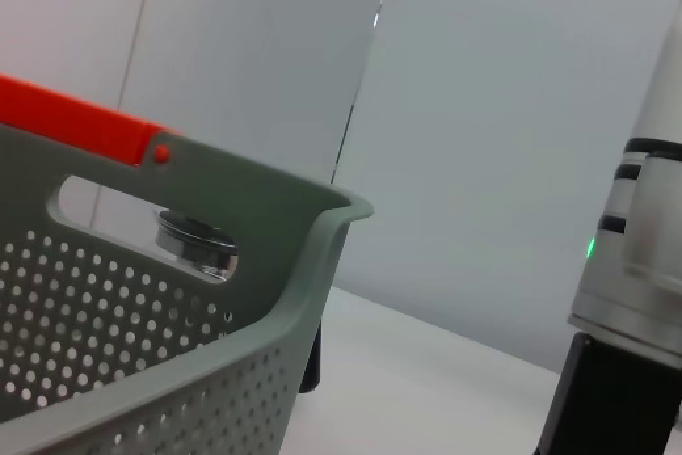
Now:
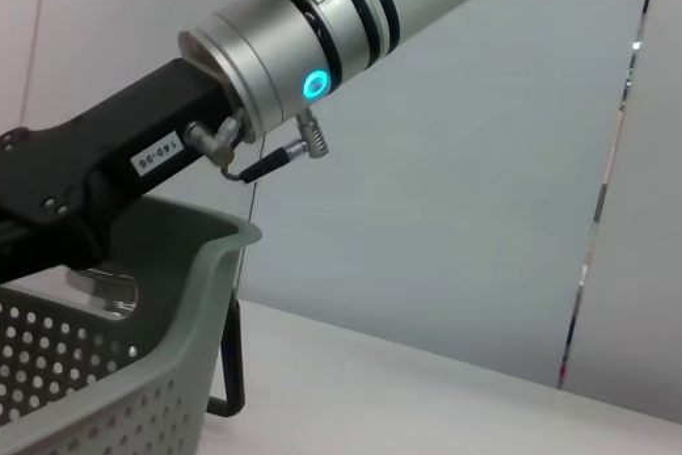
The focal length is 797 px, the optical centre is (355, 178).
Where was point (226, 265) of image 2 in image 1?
[339, 237]
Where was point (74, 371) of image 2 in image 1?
[167, 330]
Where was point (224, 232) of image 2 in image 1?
[338, 203]
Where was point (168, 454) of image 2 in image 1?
[266, 424]
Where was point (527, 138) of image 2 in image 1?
[624, 138]
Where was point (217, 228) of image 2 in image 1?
[325, 199]
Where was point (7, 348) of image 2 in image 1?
[102, 301]
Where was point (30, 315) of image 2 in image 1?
[129, 270]
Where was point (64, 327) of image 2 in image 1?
[162, 285]
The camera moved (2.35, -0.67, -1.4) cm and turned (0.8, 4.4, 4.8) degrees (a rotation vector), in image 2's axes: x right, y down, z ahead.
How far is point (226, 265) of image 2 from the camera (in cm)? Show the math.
In image 1: (339, 237)
Lens distortion: small
Corrected for the turn = (339, 237) rotated by (-0.8, -4.4, -4.8) degrees = (283, 252)
Shift in x = 283 - 226 = 57 px
Pixels from centre = 283 - 355 = -72 px
Depth = (focal length · move right - pixels from centre · move ahead) / shift = (797 · 2.35 - (-72) · (-1.4)) / 57 = (1872.95 - 100.8) / 57 = 1772.15 / 57 = 31.1 cm
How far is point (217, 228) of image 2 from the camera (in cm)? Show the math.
In image 1: (325, 199)
Lens distortion: small
Corrected for the turn = (325, 199) rotated by (-0.8, -4.4, -4.8) degrees = (266, 215)
Shift in x = 266 - 217 = 49 px
Pixels from centre = 266 - 355 = -89 px
Depth = (focal length · move right - pixels from centre · move ahead) / shift = (797 · 2.35 - (-89) · (-1.4)) / 49 = (1872.95 - 124.6) / 49 = 1748.35 / 49 = 35.7 cm
